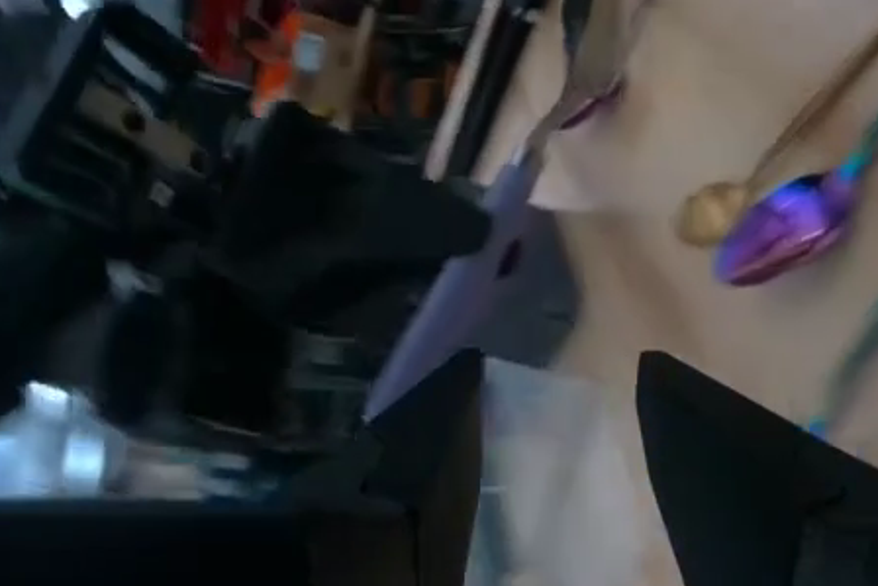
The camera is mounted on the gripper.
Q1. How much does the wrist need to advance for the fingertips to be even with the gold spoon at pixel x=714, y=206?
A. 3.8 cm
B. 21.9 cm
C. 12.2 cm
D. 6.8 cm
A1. B. 21.9 cm

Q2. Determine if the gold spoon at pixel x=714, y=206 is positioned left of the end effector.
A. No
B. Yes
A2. A. No

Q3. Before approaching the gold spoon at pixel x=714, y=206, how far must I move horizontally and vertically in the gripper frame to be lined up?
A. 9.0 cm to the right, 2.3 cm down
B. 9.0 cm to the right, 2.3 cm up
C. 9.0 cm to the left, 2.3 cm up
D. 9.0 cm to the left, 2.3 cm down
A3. A. 9.0 cm to the right, 2.3 cm down

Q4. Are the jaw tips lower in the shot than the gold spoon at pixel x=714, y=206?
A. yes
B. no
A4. A. yes

